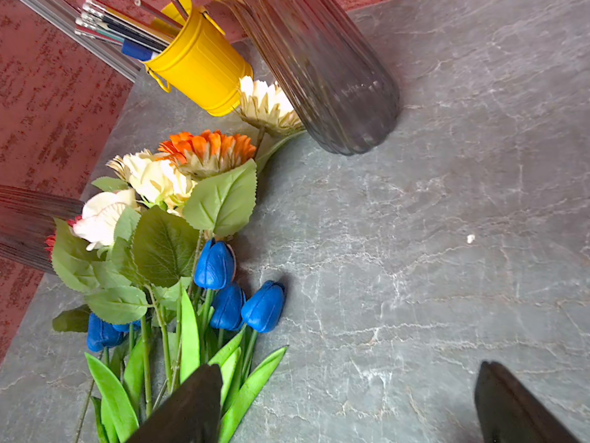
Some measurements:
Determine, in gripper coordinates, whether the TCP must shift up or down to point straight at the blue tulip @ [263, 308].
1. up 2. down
2
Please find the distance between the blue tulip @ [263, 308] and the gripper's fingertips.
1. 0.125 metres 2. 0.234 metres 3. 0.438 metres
2
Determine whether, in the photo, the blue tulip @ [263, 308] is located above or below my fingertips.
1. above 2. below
1
